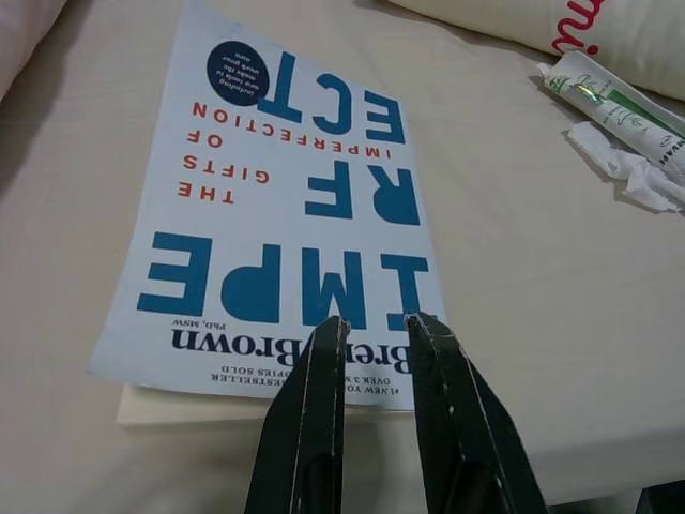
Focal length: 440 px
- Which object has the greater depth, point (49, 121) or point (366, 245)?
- point (49, 121)
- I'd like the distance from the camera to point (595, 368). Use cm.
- about 20.6 cm
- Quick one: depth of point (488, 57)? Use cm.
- about 34.1 cm
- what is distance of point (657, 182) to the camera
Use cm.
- about 26.4 cm
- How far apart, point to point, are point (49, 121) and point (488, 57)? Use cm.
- about 32.0 cm
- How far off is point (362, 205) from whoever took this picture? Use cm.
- about 23.4 cm
